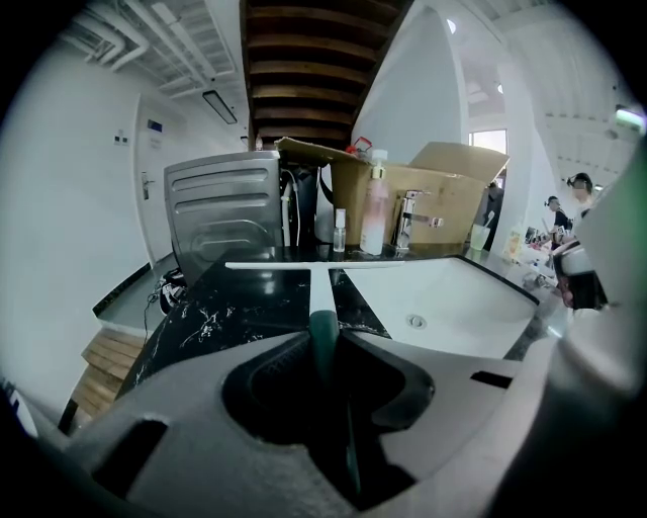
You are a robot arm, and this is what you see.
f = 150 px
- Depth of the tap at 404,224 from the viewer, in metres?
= 0.392
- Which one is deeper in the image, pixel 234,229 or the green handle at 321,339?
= pixel 234,229
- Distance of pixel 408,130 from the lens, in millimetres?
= 933
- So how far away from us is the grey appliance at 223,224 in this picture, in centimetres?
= 53.7
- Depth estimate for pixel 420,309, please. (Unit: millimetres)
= 215
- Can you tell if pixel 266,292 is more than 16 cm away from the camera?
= yep
